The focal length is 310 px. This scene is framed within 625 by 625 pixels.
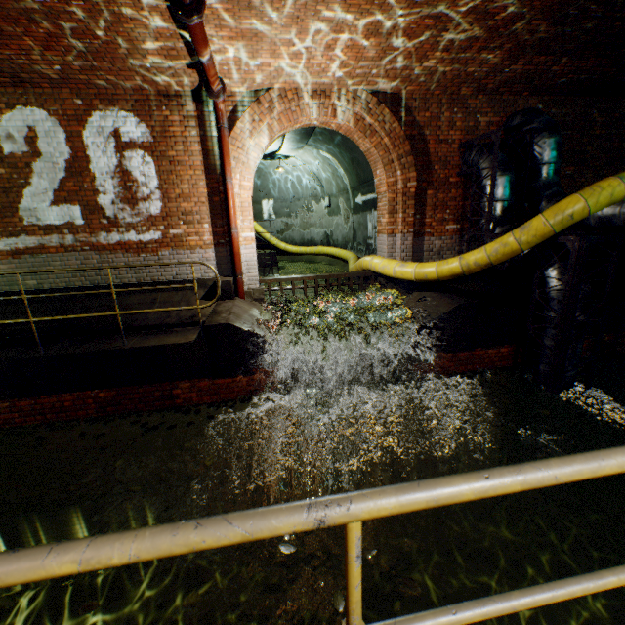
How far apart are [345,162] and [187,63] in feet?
21.9

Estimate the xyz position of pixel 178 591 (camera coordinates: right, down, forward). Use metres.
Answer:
(-2.51, 5.21, 5.84)

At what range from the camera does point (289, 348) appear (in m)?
5.52

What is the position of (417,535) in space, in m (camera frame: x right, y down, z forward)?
(2.22, 4.73, 6.62)

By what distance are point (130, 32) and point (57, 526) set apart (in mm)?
8561

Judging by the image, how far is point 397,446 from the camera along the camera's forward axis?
21.6 ft

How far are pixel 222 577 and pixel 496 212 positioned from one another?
9.18 metres

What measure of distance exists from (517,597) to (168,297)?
7225 mm

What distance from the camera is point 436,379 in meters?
6.30

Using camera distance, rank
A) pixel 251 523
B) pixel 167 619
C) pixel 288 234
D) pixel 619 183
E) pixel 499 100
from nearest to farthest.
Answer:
pixel 251 523, pixel 619 183, pixel 167 619, pixel 499 100, pixel 288 234

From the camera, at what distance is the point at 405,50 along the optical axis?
18.3 feet

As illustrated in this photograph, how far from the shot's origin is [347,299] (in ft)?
27.8

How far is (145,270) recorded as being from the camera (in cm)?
698

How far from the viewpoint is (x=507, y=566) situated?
6211 millimetres

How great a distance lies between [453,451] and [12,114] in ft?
36.5

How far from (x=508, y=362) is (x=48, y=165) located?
33.1 ft

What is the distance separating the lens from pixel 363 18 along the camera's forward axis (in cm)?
473

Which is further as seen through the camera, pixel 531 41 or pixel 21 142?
pixel 21 142

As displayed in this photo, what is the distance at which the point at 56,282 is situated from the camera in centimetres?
676

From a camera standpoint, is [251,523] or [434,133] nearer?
[251,523]

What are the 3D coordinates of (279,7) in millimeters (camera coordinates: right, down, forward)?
(-463, -4314, 4418)

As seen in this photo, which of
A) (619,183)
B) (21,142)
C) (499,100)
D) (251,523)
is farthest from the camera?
(499,100)
